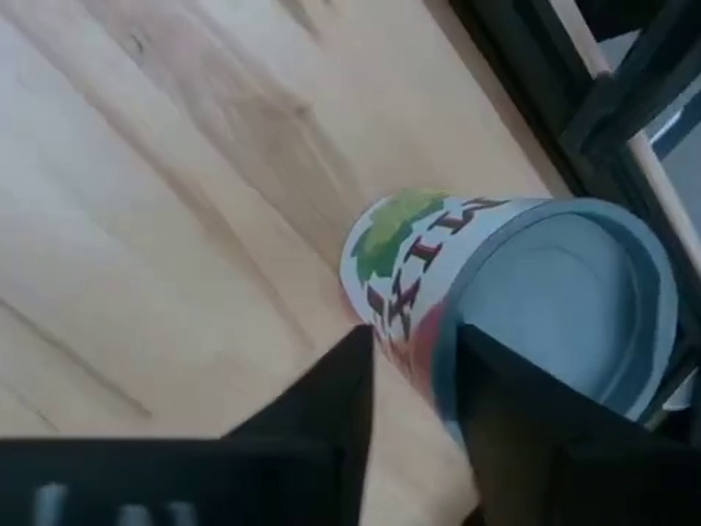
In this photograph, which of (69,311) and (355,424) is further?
(69,311)

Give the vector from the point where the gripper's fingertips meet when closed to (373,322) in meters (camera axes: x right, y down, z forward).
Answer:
(-0.009, -0.003, 0.018)

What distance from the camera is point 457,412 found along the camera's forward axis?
9.6 cm

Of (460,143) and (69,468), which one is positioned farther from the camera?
(460,143)

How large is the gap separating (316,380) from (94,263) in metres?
0.103

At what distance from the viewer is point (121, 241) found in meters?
0.148

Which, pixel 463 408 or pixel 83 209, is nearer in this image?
pixel 463 408

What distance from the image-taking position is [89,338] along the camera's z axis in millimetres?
151

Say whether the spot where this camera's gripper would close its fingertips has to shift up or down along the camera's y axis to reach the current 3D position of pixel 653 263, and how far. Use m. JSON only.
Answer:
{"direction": "up", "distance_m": 0.019}

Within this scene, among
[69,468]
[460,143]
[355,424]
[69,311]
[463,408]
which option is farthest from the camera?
[460,143]

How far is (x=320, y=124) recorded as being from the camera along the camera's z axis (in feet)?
0.510

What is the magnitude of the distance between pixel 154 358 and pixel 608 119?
173mm

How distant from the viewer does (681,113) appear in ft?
0.523

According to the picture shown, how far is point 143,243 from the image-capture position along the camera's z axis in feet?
0.489

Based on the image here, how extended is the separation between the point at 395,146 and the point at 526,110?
53mm

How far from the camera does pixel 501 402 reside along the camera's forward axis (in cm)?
7.4

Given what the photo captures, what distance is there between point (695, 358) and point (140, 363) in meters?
0.227

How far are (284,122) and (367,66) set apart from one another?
0.033 metres

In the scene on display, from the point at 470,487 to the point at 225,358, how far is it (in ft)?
0.390

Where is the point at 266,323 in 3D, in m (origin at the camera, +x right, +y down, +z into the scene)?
(-0.029, 0.021, 0.164)

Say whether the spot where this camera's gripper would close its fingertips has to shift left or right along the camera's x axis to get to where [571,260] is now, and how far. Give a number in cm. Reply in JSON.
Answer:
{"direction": "right", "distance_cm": 3.5}

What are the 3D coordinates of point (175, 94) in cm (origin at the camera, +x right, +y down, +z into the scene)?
(-5.2, -5.0, 14.3)

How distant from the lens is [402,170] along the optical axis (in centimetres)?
16.5

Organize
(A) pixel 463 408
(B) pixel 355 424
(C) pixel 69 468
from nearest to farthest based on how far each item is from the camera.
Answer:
1. (C) pixel 69 468
2. (B) pixel 355 424
3. (A) pixel 463 408

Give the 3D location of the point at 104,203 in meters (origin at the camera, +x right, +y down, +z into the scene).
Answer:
(-0.074, -0.018, 0.144)

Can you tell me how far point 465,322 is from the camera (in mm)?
105

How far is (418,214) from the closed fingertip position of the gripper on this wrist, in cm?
3.5
